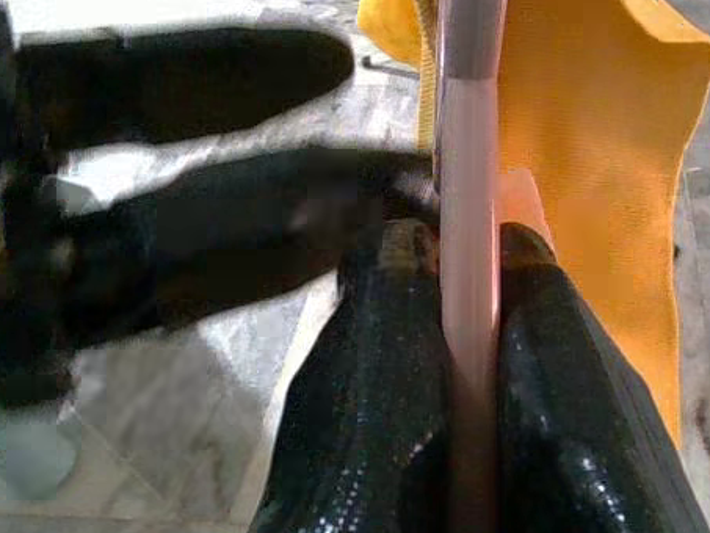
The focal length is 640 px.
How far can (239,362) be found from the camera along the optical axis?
0.99m

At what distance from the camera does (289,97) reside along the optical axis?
148mm

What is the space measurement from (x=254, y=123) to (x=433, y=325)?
0.09m

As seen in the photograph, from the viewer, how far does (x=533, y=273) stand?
72 millimetres

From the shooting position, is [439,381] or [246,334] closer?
[439,381]

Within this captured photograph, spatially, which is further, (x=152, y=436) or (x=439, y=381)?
(x=152, y=436)

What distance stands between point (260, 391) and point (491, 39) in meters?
0.93

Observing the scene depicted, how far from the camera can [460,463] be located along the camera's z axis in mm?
65

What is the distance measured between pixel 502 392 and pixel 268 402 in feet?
3.02

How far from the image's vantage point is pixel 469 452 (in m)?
0.07

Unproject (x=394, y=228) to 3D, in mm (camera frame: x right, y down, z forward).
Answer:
(5, -5, 80)

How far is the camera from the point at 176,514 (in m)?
0.88

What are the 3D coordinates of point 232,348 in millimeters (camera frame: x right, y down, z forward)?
(-186, 125, 1011)

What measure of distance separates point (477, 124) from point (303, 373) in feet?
0.11

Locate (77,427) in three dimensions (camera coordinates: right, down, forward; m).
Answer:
(-0.395, 0.228, 0.969)

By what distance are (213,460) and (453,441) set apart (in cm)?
90.7

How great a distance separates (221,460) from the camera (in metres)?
0.91

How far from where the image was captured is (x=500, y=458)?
0.211 ft

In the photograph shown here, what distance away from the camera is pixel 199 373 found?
3.257ft
